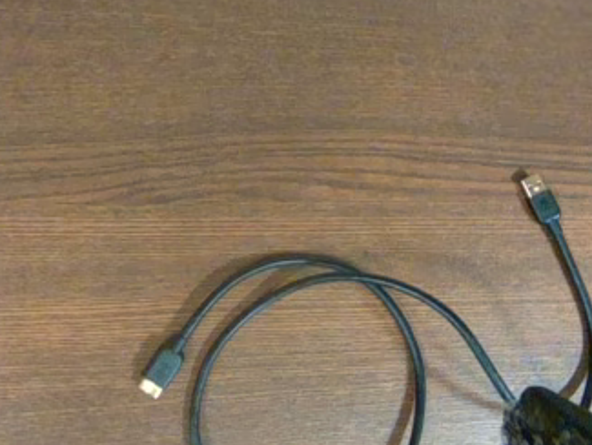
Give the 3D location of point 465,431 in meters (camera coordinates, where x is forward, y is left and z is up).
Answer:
(0.363, -0.099, -0.123)

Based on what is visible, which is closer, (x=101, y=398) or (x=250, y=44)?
(x=101, y=398)

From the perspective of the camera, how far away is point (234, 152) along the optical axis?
0.35 metres

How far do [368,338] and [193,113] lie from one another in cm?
16.8

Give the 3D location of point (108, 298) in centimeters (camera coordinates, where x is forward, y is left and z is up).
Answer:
(31.8, 10.3, -4.1)

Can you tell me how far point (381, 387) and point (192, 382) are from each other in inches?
4.35

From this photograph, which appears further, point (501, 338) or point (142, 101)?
point (501, 338)

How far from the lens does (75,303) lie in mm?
313

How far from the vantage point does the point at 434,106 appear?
0.40 m

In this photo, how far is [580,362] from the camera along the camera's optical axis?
1.286 ft

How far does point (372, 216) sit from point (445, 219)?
4.9 centimetres

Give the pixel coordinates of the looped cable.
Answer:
(421, 403)

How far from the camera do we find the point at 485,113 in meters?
0.40

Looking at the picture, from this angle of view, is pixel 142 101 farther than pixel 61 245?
Yes

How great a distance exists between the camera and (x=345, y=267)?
0.36m

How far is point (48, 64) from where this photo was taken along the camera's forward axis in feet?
1.08

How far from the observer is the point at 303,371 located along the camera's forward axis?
1.121 feet

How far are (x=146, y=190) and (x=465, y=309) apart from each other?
0.21 metres
